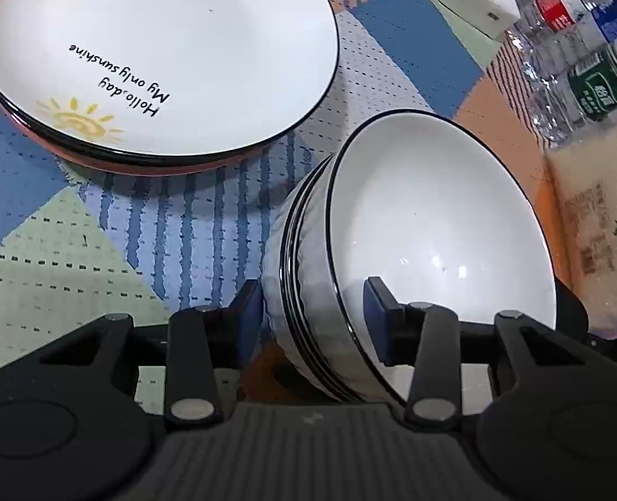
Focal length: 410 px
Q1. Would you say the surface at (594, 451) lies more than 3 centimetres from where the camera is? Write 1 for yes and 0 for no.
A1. 1

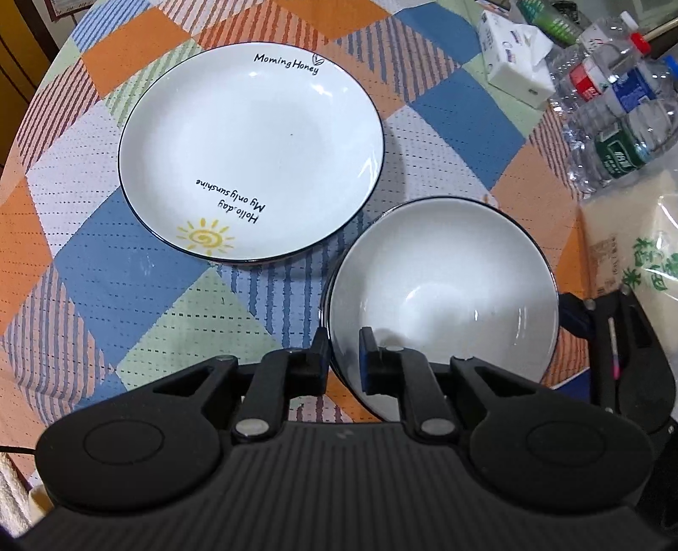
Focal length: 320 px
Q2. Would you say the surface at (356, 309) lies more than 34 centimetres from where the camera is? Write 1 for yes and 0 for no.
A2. 0

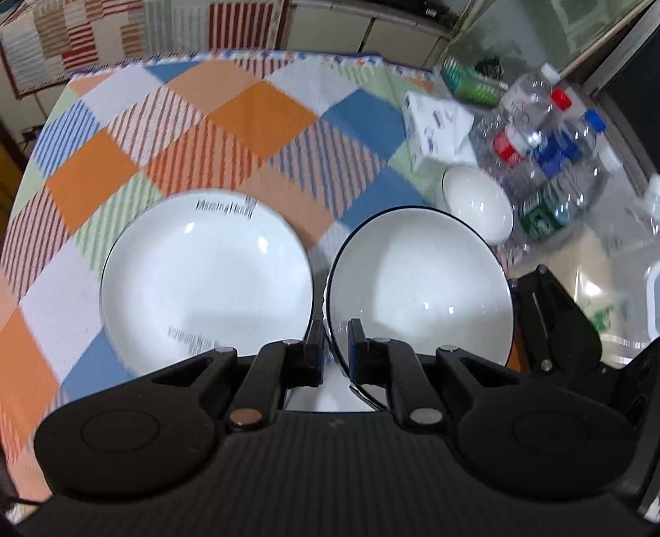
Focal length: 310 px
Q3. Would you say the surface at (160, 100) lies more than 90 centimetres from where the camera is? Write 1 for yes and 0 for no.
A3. 0

